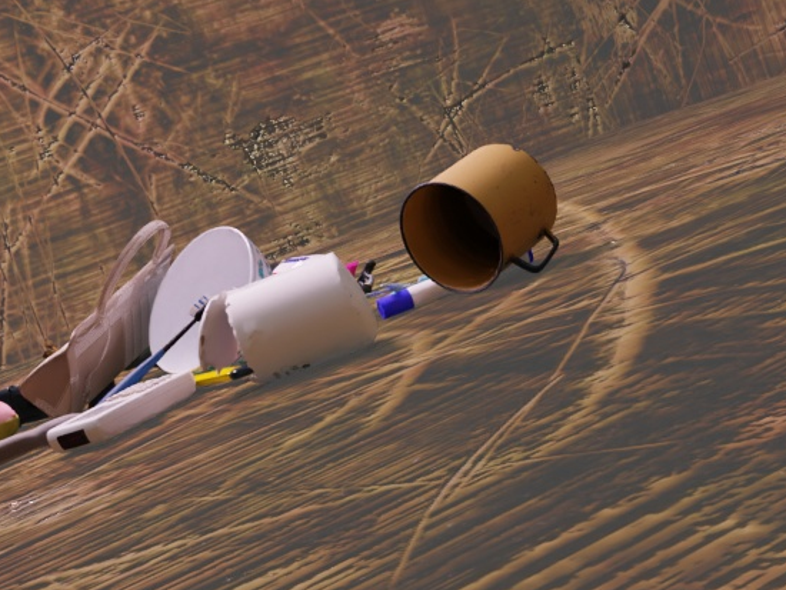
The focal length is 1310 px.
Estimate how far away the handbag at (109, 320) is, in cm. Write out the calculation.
Edge pixels: (169, 227), (29, 402)
True size across the view ≈ 21.2 cm
Size in the image = sqrt((169 - 29)^2 + (402 - 227)^2) = 224 px
Depth = focal length * true size / size in the image = 1310 * 21.2 / 224 = 124.0 cm
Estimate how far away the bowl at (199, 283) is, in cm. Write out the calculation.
Edge pixels: (254, 242), (159, 366)
True size across the view ≈ 14.4 cm
Size in the image = sqrt((254 - 159)^2 + (366 - 242)^2) = 156 px
Depth = focal length * true size / size in the image = 1310 * 14.4 / 156 = 120.9 cm
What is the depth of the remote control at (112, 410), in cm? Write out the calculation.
Edge pixels: (51, 445), (193, 374)
True size across the view ≈ 13.0 cm
Size in the image = sqrt((193 - 51)^2 + (445 - 374)^2) = 159 px
Depth = focal length * true size / size in the image = 1310 * 13.0 / 159 = 107.1 cm
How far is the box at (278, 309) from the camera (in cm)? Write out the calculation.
Edge pixels: (200, 364), (370, 300)
True size across the view ≈ 14.0 cm
Size in the image = sqrt((370 - 200)^2 + (364 - 300)^2) = 182 px
Depth = focal length * true size / size in the image = 1310 * 14.0 / 182 = 100.8 cm
